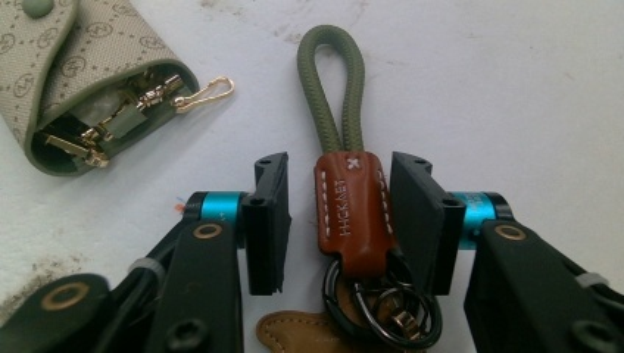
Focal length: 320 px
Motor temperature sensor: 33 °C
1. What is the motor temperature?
The motor temperature is 33 °C.
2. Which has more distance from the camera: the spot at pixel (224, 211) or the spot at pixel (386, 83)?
The spot at pixel (386, 83), it's more distant.
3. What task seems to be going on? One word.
Grasping
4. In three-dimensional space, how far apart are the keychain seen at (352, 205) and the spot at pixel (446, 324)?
Just about 1.8 inches.
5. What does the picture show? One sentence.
Two black gripper jaws are on either side of a keychain with a green cord loop and brown leather, with a patterned pouch nearby on a pale surface.
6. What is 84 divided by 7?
84 divided by 7 is 12.
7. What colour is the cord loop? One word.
Green
